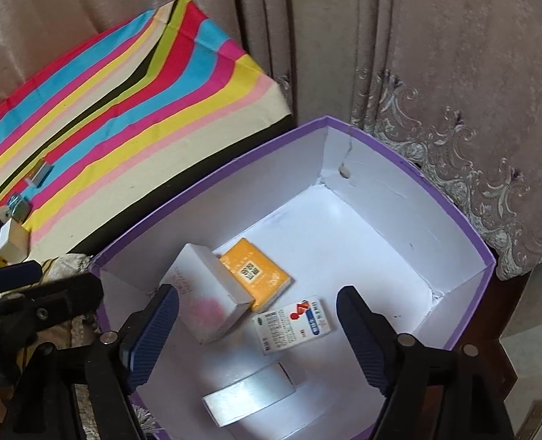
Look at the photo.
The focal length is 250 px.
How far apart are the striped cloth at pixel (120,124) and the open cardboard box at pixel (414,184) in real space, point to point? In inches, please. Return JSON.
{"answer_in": 16}

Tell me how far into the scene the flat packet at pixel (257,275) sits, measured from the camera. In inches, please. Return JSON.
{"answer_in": 10}

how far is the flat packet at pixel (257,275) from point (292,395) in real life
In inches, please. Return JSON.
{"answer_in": 5}

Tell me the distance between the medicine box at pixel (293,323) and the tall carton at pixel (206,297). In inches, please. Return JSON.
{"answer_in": 3}

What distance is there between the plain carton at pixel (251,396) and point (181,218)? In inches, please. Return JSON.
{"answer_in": 7}

